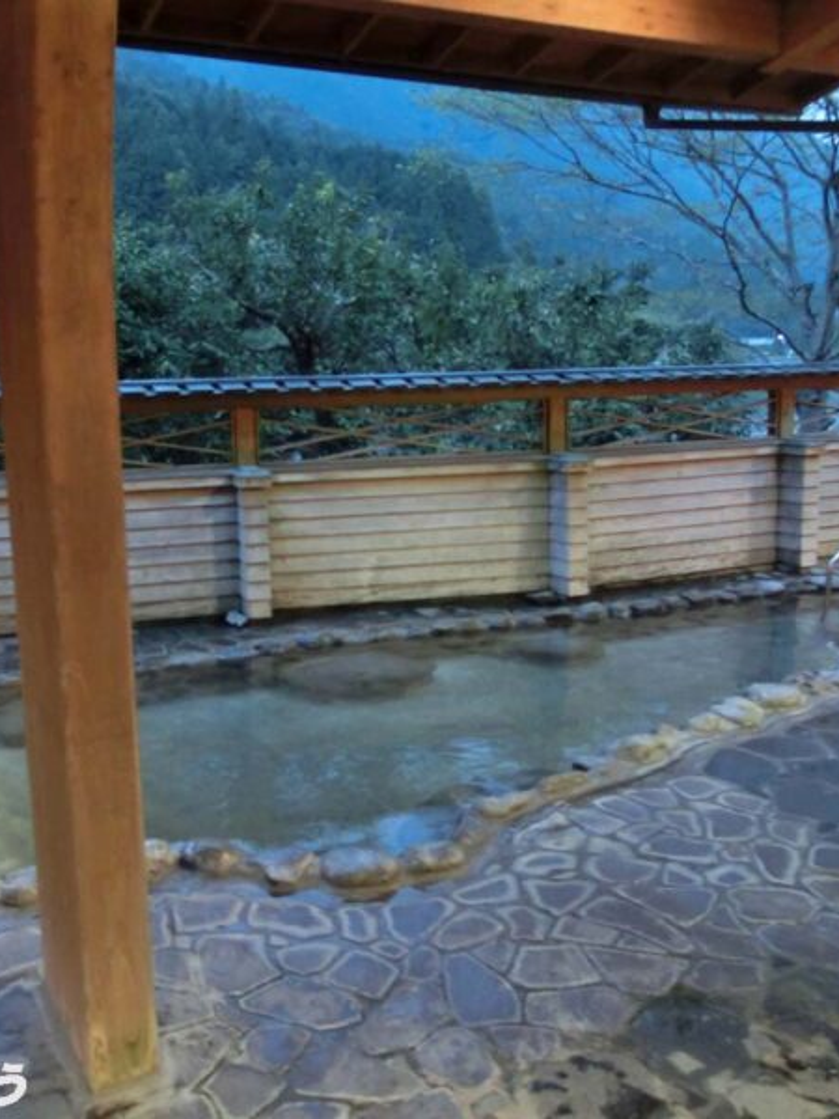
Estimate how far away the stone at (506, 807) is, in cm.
335.2
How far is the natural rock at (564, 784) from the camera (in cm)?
374.7
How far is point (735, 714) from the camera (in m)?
4.085
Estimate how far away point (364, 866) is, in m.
2.914
